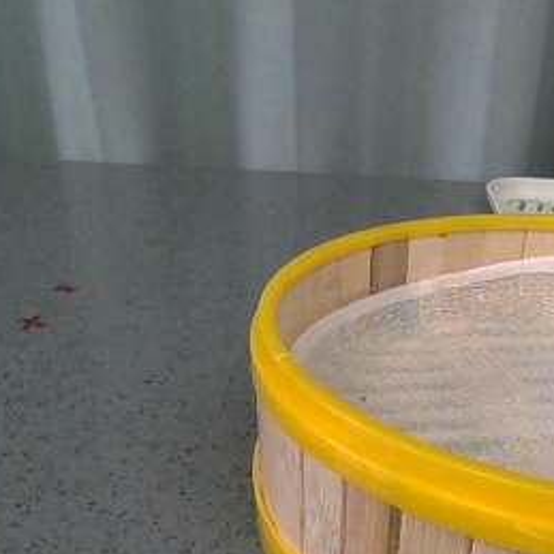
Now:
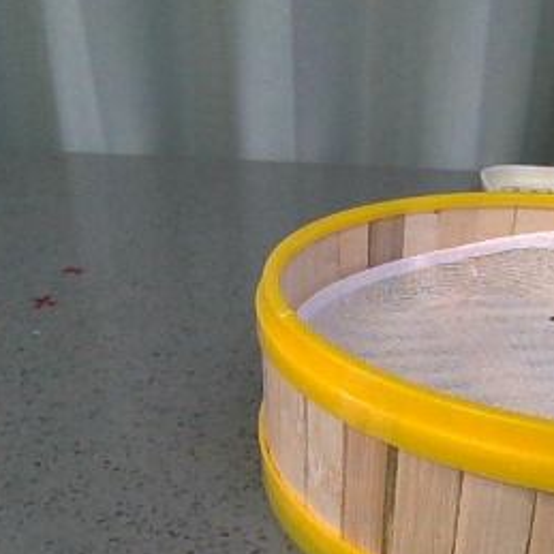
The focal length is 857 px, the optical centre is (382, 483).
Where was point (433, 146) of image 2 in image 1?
[437, 156]
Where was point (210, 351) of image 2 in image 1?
[204, 378]
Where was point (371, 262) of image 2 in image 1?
[373, 288]
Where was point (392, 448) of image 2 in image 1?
[395, 509]
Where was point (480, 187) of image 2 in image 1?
[486, 201]
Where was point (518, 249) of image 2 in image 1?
[527, 273]
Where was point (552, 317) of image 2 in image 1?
out of view
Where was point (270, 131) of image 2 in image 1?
[271, 140]
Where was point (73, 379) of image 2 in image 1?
[60, 409]
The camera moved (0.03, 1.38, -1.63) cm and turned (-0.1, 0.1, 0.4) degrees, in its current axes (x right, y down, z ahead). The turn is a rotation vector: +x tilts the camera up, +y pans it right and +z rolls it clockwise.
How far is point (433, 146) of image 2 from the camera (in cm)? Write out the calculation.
In image 1: (437, 156)
Lens distortion: small
With the camera's turn undone = (437, 156) rotated by (0.1, -0.1, -0.4) degrees = (433, 154)
Parallax in y = 154 − 146 = 8 px, too small to triangulate
Estimated depth ≈ 71.4 cm
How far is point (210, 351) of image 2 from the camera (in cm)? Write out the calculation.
In image 1: (204, 378)
Lens distortion: small
With the camera's turn undone = (204, 378) rotated by (0.1, -0.1, -0.4) degrees = (202, 378)
Parallax in y = 378 − 351 = 27 px
Pixels from centre = 378 − 483 = -105 px
Depth = (focal length × move down − pixels from centre × move ahead) / parallax = (857 × 1.38 − (-105) × (-1.63)) / 27 = (1182.66 − 171.15) / 27 = 1011.51 / 27 = 37.5 cm
